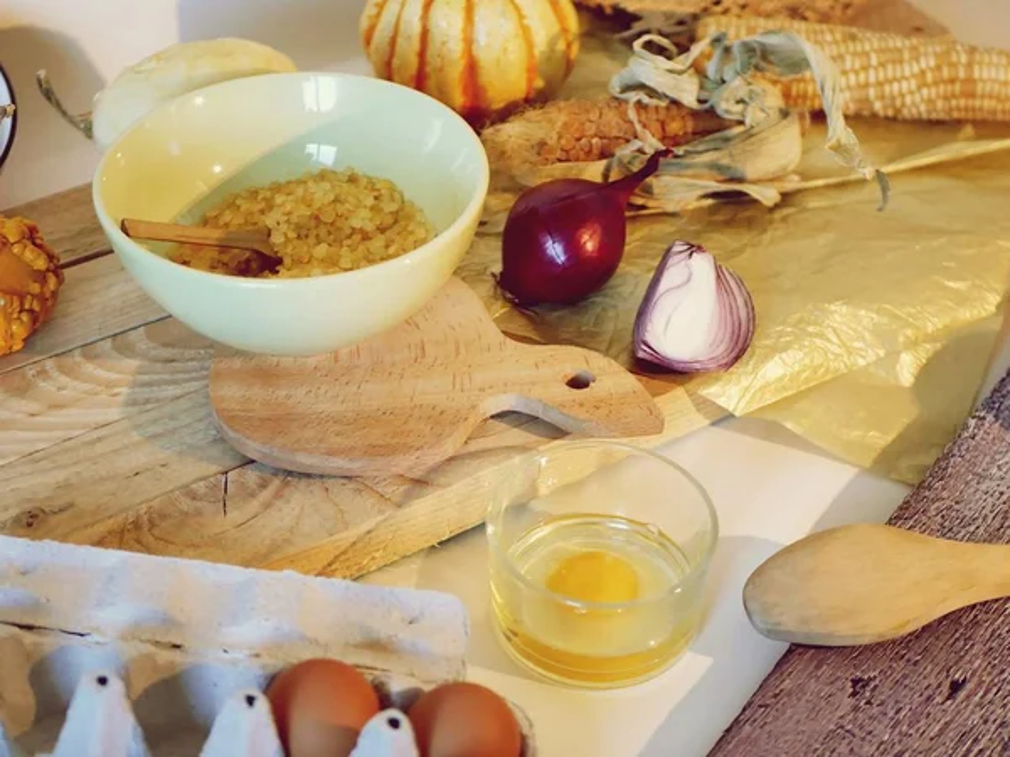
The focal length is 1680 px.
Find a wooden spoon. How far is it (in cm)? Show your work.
Location: (202, 236)
Opposite edges: (120, 226), (280, 256)
Span in the image = sqrt((280 - 120)^2 + (256 - 226)^2) = 163 px
Actual span: about 7.4 cm
Depth = focal length * actual span / span in the image = 1680 * 7.4 / 163 = 76.3 cm
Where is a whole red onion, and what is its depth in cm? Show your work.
Location: (566, 238)
Opposite edges: (505, 293), (664, 153)
Span in the image = sqrt((664 - 505)^2 + (293 - 153)^2) = 212 px
Actual span: about 10.4 cm
Depth = focal length * actual span / span in the image = 1680 * 10.4 / 212 = 82.4 cm
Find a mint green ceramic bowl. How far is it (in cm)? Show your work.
Location: (281, 150)
Opposite edges: (96, 211), (487, 187)
Span in the image = sqrt((487 - 96)^2 + (211 - 187)^2) = 392 px
Actual span: about 18.8 cm
Depth = focal length * actual span / span in the image = 1680 * 18.8 / 392 = 80.6 cm
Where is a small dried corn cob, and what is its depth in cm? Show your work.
Location: (590, 130)
Opposite edges: (483, 142), (728, 121)
Span in the image = sqrt((728 - 483)^2 + (142 - 121)^2) = 246 px
Actual span: about 13.6 cm
Depth = focal length * actual span / span in the image = 1680 * 13.6 / 246 = 92.9 cm
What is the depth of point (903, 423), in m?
0.812
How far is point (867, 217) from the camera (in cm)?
92.5
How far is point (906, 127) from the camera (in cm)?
101.5
